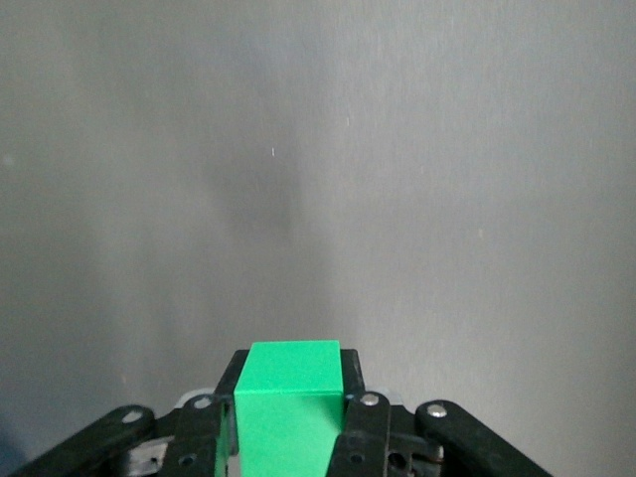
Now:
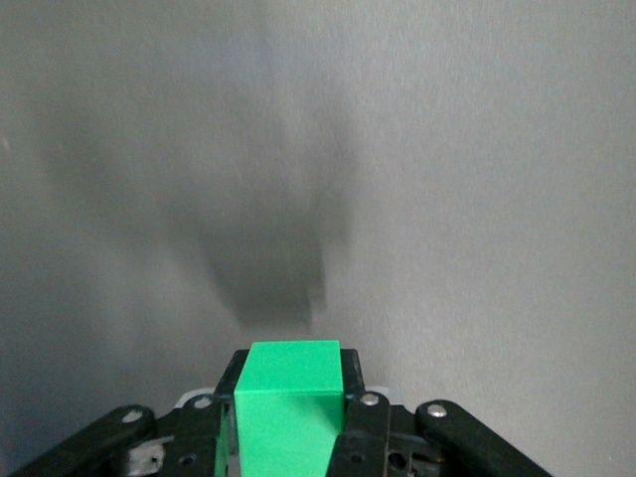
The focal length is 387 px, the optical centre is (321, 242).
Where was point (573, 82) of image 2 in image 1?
[495, 370]
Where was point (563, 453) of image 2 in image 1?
out of view
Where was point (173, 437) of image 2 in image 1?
on the gripper
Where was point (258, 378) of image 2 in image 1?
moved
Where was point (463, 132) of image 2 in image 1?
[423, 394]
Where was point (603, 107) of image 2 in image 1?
[514, 384]
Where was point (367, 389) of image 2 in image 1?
on the gripper
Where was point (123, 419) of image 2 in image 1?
on the gripper
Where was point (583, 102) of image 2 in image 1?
[501, 381]
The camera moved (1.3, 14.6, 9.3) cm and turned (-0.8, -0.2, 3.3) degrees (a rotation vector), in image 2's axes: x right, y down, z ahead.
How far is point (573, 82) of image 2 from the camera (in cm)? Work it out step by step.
Match in image 1: (495, 370)
Lens distortion: small
Without the rotation = (495, 370) rotated by (0.8, 0.2, -3.3) degrees = (503, 354)
Shift in y = 354 - 82 = 272 px
Pixels from centre = 354 - 242 = 112 px
Depth = (focal length · move down - pixels from centre · move ahead) / shift = (387 · 14.6 - 112 · 9.3) / 272 = (5650.2 - 1041.6) / 272 = 4608.6 / 272 = 16.9 cm
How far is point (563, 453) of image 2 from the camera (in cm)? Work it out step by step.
Match in image 1: out of view, so can't triangulate
Depth ≈ 21.4 cm
